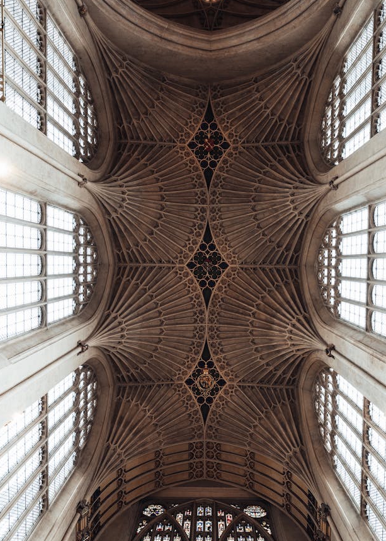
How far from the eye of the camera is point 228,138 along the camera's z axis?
16.5m

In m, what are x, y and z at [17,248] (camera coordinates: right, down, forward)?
(-4.44, -0.57, 10.84)

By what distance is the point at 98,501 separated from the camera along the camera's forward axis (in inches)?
605

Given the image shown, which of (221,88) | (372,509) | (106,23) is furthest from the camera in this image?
(221,88)

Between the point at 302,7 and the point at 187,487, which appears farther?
the point at 187,487

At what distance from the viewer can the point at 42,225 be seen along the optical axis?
12.3 m

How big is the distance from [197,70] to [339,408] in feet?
42.3

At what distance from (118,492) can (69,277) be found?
28.5 feet

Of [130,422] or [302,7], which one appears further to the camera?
[130,422]

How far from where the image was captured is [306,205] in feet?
49.5

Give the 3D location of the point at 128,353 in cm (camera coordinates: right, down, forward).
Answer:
(-260, 336, 1725)

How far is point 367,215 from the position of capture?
12.1 m

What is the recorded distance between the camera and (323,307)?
1543 centimetres

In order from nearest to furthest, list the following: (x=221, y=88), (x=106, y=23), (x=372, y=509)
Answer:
(x=372, y=509) < (x=106, y=23) < (x=221, y=88)

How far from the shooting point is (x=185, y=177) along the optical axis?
54.9 feet

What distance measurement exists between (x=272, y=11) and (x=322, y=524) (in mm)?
17628

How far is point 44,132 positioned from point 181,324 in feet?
29.8

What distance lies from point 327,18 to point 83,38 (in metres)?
7.62

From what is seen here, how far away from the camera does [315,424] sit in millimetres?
16026

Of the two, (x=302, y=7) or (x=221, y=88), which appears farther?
(x=221, y=88)

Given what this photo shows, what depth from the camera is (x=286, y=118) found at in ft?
51.5

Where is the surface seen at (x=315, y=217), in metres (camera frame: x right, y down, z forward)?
(4.47, -1.92, 15.41)

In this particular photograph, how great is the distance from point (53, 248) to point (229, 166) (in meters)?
7.45
